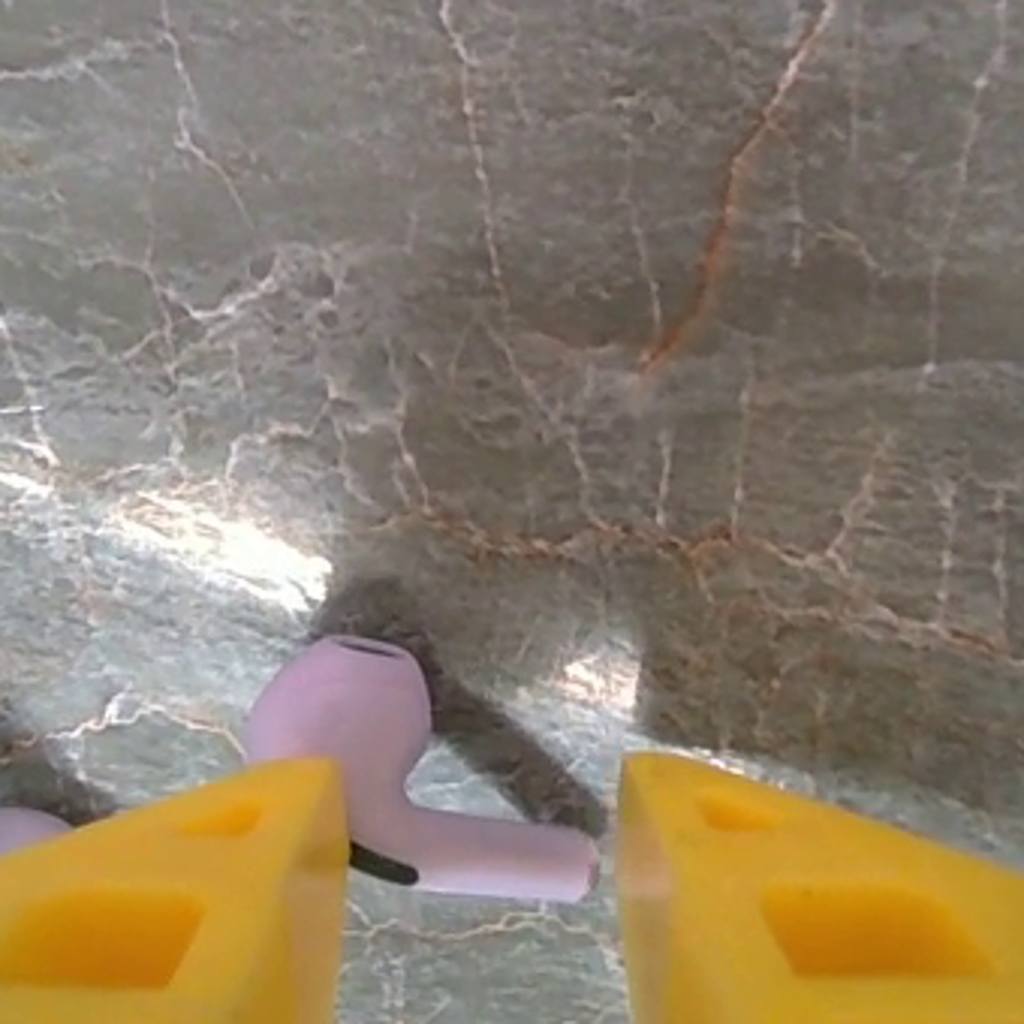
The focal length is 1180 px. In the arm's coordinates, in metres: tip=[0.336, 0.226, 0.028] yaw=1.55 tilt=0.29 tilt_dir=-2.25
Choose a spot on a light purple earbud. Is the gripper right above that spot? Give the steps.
Light purple earbud: at (362, 721)
Where the gripper would land: (512, 726)
Gap right in the picture ≈ -0.011 m
Gap up in the picture ≈ 0.004 m
Picture right, in the arm's axes = (cos(yaw), sin(yaw)) = (cos(1.55), sin(1.55)) = (0.021, 1.000)
Picture up, in the arm's axes = (-sin(yaw), cos(yaw)) = (-1.000, 0.021)
Move = gap right * picture right + gap up * picture up = -0.011 * (0.021, 1.000) + 0.004 * (-1.000, 0.021) = (-0.004, -0.011) m
Target = tip + move = (0.336, 0.226) + (-0.004, -0.011) = (0.332, 0.215) m
Length of the move = sqrt((-0.004)^2 + (-0.011)^2) = 0.012 m
Lined up (within 0.02 m)? 0.012 < 0.02, so yes
